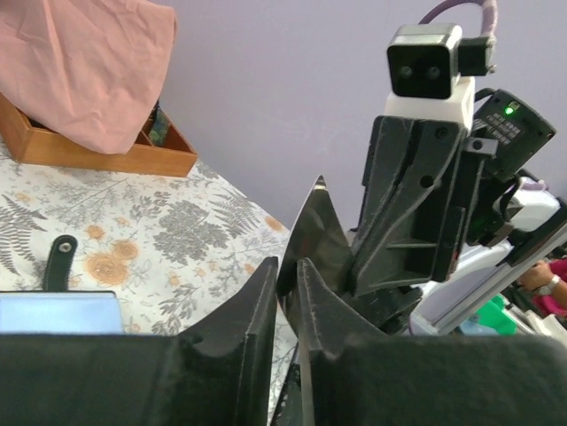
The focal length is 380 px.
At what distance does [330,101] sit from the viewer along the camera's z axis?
714mm

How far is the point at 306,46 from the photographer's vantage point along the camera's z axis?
691mm

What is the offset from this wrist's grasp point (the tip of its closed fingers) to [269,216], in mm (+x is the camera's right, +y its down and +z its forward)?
(-28, -14, 603)

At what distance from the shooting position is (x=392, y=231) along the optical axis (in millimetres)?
209

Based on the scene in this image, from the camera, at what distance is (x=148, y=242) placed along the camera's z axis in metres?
0.487

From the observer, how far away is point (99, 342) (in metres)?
0.033

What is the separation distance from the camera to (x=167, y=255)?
48.9 centimetres

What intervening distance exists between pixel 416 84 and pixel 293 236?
164 millimetres

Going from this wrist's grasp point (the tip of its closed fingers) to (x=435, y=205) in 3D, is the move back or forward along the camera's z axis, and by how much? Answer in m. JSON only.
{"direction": "forward", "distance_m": 0.089}

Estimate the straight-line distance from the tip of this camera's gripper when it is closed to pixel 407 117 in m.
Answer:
0.162

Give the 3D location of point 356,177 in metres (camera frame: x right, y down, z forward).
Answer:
(0.145, -0.069, 0.751)

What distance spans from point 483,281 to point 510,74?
0.376 meters

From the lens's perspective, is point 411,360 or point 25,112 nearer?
point 411,360

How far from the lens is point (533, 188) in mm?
469

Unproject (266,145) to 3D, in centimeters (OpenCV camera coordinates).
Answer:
(-3.4, -13.4, 76.6)

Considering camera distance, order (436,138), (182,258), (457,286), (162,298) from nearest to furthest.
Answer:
(436,138)
(162,298)
(182,258)
(457,286)

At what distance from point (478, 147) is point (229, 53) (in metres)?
0.595

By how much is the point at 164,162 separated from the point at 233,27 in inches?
11.70

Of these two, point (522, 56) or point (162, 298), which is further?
point (522, 56)

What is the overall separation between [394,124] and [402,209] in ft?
0.211

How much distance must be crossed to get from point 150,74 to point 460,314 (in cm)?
68.8

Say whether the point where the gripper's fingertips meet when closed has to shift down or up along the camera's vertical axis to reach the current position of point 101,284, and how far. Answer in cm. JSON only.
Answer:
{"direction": "down", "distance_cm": 5.3}

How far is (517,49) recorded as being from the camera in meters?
0.616

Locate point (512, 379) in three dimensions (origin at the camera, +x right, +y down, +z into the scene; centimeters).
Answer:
(1.9, 1.4, 3.0)

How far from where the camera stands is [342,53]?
2.237 feet

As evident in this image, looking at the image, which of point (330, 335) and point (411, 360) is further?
point (330, 335)

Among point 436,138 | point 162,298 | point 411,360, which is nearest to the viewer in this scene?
point 411,360
